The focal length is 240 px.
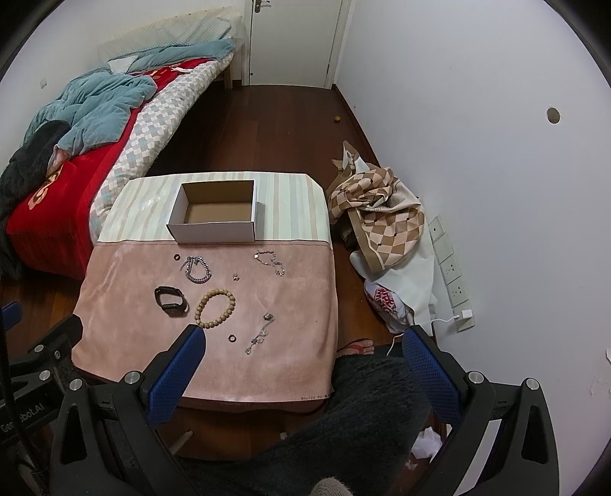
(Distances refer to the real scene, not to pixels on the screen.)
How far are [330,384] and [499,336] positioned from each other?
0.549 metres

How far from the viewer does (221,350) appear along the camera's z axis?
0.378 m

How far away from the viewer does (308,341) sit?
0.408 meters

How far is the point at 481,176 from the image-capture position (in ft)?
1.832

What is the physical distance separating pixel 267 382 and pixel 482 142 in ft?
2.885

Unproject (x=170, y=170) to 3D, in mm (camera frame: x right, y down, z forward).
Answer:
(-791, -528, 1168)

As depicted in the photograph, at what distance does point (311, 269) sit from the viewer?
480 millimetres

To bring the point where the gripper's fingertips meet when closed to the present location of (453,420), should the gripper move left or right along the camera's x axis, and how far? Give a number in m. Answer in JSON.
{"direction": "right", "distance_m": 0.051}

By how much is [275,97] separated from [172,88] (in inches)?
46.76

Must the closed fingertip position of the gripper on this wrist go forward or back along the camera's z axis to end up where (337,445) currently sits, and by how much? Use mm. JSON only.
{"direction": "forward", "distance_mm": 109}

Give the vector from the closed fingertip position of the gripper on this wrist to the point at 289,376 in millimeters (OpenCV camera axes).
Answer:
(-26, 167, 243)

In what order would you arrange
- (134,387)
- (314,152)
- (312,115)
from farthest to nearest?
(312,115)
(314,152)
(134,387)

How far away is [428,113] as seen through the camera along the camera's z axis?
75.6 cm

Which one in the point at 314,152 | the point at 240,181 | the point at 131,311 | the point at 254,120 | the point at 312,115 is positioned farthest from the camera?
the point at 312,115

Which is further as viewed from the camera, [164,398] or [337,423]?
[337,423]

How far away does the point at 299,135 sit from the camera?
1.461 metres

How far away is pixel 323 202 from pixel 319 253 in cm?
14.5

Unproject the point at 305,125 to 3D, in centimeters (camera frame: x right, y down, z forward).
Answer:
(1.1, -99.5, 154.7)

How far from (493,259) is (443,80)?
707mm

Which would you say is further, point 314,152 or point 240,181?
point 314,152

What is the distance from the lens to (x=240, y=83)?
1865 mm

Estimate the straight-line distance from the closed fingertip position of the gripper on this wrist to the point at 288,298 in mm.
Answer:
318

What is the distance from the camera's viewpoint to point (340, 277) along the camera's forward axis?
3.221 ft

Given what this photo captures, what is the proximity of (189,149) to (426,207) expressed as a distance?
141.2 centimetres

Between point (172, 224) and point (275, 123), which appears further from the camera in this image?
point (275, 123)

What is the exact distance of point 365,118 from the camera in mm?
1408

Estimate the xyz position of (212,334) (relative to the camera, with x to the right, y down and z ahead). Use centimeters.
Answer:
(-16.5, 13.6, 38.9)
